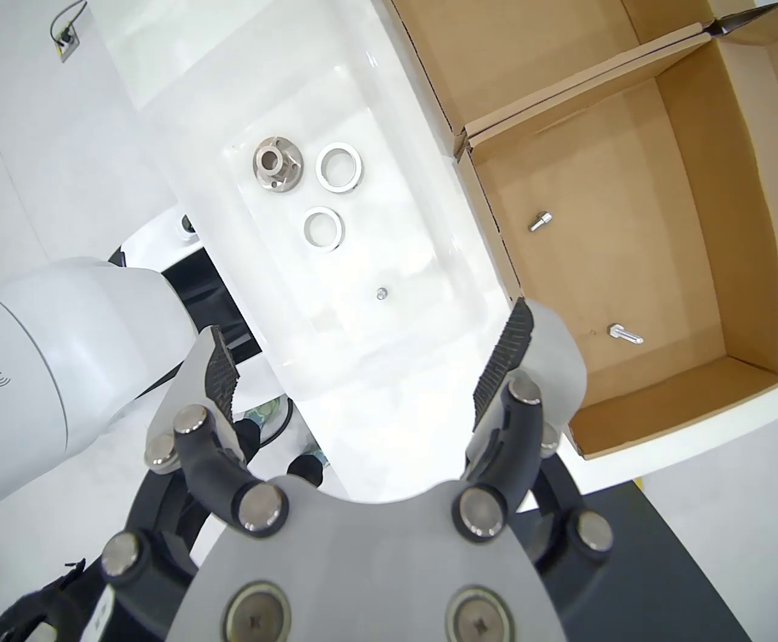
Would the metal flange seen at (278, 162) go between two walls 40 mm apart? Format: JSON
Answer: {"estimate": false}
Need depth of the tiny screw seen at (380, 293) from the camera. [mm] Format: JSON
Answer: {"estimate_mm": 336}
